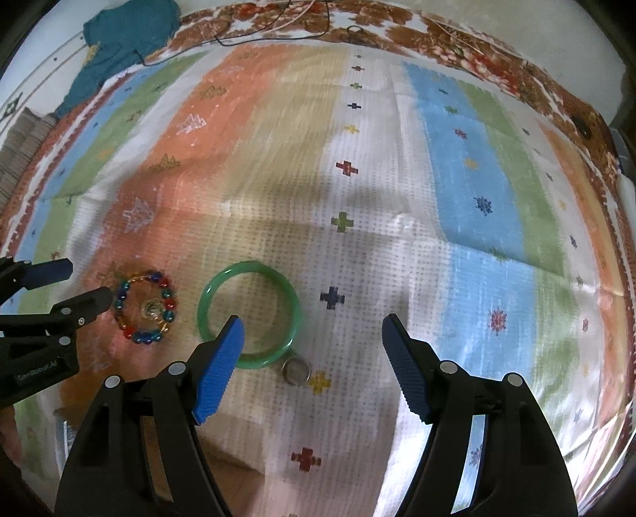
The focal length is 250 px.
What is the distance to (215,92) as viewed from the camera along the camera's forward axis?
0.835ft

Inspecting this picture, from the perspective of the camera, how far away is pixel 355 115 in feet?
0.773

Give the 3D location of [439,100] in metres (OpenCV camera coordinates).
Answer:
(0.179, -0.233, 0.269)

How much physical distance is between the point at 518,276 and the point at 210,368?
24.5cm

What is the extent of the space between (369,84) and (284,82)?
116 mm

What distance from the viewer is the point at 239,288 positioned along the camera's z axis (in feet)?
0.542

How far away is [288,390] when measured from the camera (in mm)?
141

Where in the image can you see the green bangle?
(250, 313)

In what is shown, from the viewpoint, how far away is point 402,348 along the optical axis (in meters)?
0.090

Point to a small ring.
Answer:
(296, 371)

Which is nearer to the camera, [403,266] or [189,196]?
[403,266]

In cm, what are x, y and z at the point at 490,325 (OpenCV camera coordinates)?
(13.8, 5.2, 15.4)

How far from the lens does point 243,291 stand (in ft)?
0.539

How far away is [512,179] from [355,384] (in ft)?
0.958

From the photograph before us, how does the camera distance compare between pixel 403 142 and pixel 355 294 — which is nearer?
pixel 355 294

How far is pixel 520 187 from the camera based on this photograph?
0.215 m

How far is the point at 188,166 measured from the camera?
8.08 inches

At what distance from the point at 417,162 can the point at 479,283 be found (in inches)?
5.00

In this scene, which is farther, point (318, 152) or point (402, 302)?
point (318, 152)
